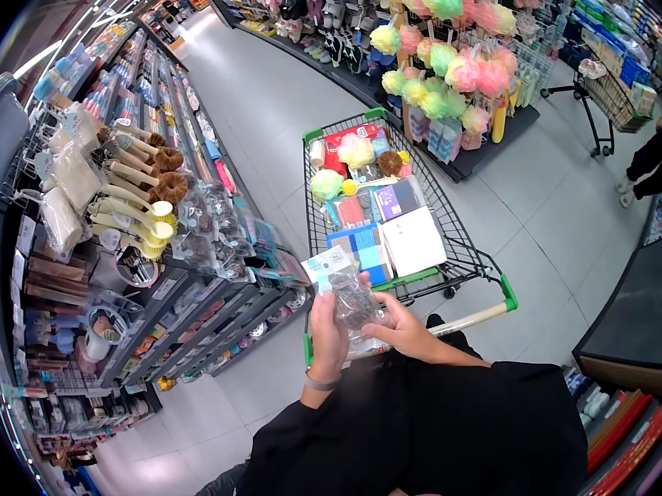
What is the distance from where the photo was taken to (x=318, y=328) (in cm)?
34.8

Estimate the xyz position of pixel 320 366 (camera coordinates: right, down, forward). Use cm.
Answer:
(-1.9, 18.4, 36.5)

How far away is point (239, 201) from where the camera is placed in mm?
1772

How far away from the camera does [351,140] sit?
2.875 ft

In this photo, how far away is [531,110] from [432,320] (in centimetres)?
223.8

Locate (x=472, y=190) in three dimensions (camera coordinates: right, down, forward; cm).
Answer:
(98.3, -39.8, 154.3)

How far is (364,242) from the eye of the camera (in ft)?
2.700

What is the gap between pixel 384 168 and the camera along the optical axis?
36.31 inches

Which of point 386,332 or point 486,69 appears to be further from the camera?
point 486,69

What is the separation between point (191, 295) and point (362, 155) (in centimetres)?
79.9

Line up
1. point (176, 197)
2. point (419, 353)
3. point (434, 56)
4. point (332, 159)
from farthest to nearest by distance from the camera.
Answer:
point (332, 159)
point (434, 56)
point (176, 197)
point (419, 353)

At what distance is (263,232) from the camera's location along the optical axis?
111.1 cm

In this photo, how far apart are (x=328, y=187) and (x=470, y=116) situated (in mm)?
723

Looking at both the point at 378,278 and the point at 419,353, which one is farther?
the point at 378,278

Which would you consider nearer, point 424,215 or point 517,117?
point 424,215

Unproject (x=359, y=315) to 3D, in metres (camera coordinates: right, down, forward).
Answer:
(0.039, 0.094, 0.344)

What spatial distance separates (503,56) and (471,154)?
935mm

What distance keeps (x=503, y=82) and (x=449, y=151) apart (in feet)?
2.140

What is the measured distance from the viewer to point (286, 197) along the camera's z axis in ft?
6.564

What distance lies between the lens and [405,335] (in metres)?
0.338

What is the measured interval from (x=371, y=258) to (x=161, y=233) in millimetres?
615

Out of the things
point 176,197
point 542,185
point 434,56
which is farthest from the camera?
point 542,185

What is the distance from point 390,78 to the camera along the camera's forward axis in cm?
99.9
